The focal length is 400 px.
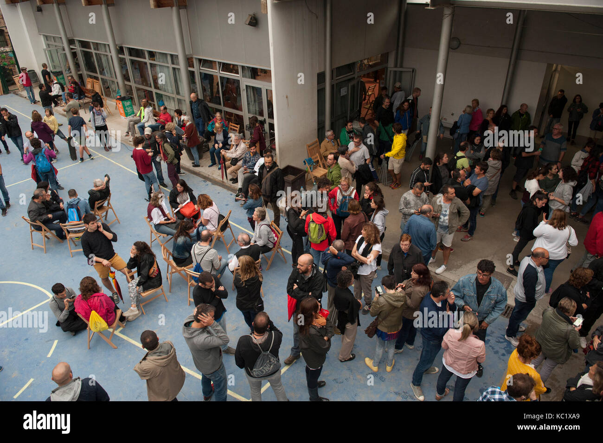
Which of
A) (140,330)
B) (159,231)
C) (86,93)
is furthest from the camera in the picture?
(86,93)

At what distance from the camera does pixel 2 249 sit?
9047 millimetres

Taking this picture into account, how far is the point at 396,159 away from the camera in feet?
33.0

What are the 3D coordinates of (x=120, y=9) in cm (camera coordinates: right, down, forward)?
(-683, -801, 1506)

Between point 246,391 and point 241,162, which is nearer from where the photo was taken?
point 246,391

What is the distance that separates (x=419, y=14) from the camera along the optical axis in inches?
506

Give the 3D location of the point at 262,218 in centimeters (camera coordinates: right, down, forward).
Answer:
(-69, -5, 706)

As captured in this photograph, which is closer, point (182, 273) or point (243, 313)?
point (243, 313)

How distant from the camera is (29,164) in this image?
12797mm

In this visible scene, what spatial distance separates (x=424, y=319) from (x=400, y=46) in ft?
37.0

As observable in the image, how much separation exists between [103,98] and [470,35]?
15.6 meters

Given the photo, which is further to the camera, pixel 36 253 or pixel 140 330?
pixel 36 253

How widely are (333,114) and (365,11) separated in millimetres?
3111

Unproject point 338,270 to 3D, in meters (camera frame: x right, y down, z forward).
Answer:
(0.57, 0.74, 6.04)

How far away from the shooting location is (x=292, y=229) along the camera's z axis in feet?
23.5

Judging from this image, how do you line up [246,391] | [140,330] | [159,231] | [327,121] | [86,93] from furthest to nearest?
[86,93] → [327,121] → [159,231] → [140,330] → [246,391]

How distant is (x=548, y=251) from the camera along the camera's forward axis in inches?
249

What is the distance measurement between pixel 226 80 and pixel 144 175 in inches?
176

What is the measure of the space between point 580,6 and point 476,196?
348 centimetres

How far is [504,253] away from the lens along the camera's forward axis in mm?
8070

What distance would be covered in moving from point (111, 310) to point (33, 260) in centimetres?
374

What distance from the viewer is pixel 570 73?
12.5 m

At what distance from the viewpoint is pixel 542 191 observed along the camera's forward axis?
7.07 m
